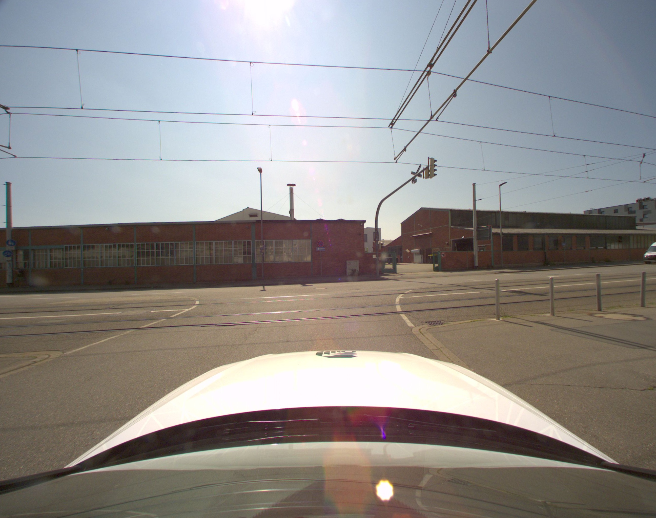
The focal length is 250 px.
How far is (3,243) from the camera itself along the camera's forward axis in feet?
73.2

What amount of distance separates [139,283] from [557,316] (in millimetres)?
26746

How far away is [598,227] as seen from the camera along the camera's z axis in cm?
4067

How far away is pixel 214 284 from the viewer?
21.0 metres

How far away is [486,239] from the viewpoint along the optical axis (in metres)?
25.3

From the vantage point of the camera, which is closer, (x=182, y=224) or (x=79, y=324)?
(x=79, y=324)

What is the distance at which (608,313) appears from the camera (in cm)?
574

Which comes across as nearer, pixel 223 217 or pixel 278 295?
pixel 278 295

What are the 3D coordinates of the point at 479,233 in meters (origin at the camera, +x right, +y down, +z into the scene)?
(15.61, -2.51, 26.02)

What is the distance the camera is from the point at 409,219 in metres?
42.6

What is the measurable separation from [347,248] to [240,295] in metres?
13.0

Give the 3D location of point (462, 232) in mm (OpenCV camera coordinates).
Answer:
(16572, -3193, 31336)

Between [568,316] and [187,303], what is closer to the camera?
[568,316]

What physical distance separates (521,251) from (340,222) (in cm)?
2198

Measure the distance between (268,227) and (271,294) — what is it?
11.3 meters

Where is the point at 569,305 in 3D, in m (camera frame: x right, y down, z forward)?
(6.72, 1.36, 6.98)

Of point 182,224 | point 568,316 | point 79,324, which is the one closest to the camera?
point 568,316

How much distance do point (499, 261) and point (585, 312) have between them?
24.9 m

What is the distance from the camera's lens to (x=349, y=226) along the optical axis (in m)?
23.0

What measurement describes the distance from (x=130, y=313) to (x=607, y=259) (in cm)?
4922

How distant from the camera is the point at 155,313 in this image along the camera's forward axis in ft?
25.4

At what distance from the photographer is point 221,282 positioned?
2132 cm

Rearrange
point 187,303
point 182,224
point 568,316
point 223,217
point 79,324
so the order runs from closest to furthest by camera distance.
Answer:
point 568,316 → point 79,324 → point 187,303 → point 182,224 → point 223,217
